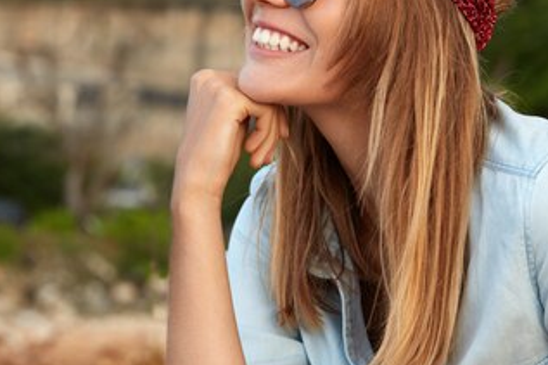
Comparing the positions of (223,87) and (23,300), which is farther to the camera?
(23,300)

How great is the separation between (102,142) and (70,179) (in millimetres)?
1317

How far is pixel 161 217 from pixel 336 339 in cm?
607

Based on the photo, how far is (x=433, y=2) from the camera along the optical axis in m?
1.79

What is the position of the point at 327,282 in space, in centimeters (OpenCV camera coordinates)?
(8, 14, 202)

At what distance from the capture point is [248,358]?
80.9 inches

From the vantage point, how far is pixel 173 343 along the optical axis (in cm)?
197

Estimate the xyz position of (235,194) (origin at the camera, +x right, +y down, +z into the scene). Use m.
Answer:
(-0.08, 0.03, 2.97)

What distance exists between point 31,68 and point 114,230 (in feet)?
59.7

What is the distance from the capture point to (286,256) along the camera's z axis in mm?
2010

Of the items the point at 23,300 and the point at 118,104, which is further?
the point at 118,104

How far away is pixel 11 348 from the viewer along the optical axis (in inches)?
365

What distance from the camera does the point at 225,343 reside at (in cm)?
194

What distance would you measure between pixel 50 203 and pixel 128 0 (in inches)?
386

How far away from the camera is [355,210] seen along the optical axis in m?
2.05

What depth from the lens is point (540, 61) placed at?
74.9ft

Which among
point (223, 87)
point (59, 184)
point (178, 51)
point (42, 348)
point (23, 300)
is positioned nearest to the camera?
point (223, 87)

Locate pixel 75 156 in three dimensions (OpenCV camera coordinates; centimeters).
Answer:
(-312, -41, 2242)

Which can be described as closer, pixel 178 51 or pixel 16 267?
pixel 16 267

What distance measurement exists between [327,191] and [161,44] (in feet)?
104

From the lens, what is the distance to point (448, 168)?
175 centimetres

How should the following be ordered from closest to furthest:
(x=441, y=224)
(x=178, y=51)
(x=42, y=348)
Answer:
(x=441, y=224)
(x=42, y=348)
(x=178, y=51)

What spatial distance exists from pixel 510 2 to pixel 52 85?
29.2 meters
